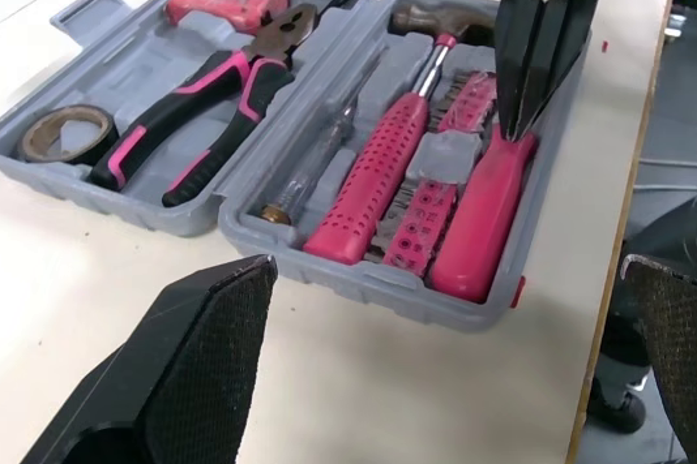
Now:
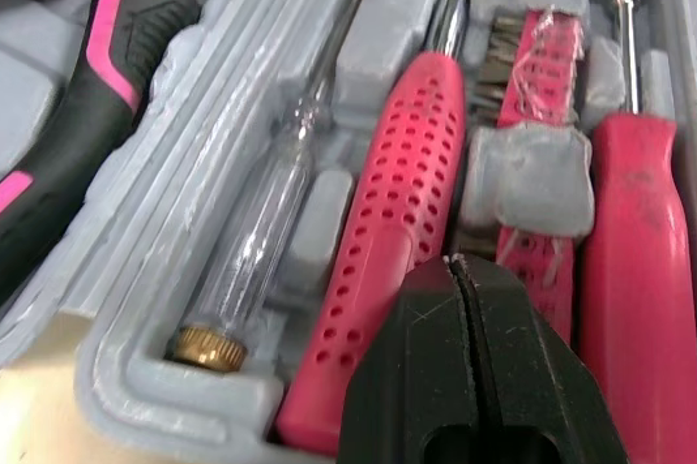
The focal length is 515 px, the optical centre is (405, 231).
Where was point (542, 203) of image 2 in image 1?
[445, 168]
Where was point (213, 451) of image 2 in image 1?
[269, 246]
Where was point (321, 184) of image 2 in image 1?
[338, 154]
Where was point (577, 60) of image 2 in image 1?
[493, 99]
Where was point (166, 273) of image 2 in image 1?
[259, 182]
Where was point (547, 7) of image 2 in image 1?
[482, 70]
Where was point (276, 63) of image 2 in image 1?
[325, 94]
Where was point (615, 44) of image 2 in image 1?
hidden
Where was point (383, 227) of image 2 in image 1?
[363, 174]
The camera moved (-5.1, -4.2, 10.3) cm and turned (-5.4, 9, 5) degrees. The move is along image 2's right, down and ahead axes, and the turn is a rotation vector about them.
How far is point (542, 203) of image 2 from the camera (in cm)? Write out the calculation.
Match in image 1: (445, 168)
Lens distortion: small
Corrected for the turn = (445, 168) rotated by (5.4, -9, -5) degrees = (356, 118)
Parallax in x = 356 - 542 = -186 px
Pixels from centre = 356 - 405 = -49 px
Depth = (focal length × move right - pixels from centre × move ahead) / parallax = (515 × (-5.1) - (-49) × 10.3) / (-186) = (-2626.5 - (-504.7)) / (-186) = -2121.8 / (-186) = 11.4 cm
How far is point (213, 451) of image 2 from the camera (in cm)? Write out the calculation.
Match in image 1: (269, 246)
Lens distortion: small
Corrected for the turn = (269, 246) rotated by (5.4, -9, -5) degrees = (178, 213)
Parallax in y = 213 - 451 = -238 px
Pixels from centre = 213 - 231 = -18 px
Depth = (focal length × move down - pixels from centre × move ahead) / parallax = (515 × (-4.2) - (-18) × 10.3) / (-238) = (-2163 - (-185.4)) / (-238) = -1977.6 / (-238) = 8.3 cm
